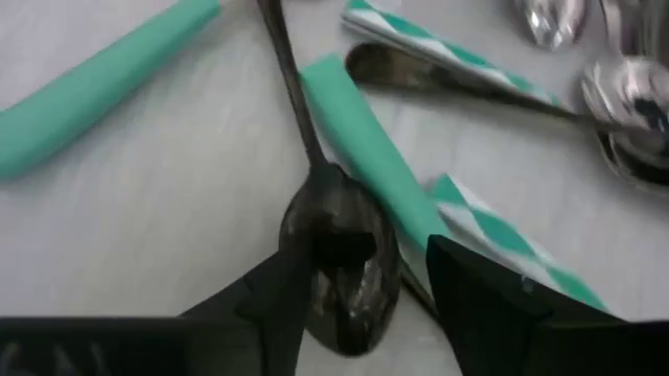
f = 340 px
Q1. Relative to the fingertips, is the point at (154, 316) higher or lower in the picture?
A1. Lower.

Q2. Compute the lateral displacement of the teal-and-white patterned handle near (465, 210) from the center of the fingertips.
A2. Right by 1.6 inches.

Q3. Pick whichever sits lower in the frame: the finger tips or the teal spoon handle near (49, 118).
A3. The finger tips.

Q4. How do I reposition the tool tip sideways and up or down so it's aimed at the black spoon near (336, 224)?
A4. Left by 0.4 inches / up by 0.3 inches.

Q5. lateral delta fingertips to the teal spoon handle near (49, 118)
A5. Left by 4.5 inches.

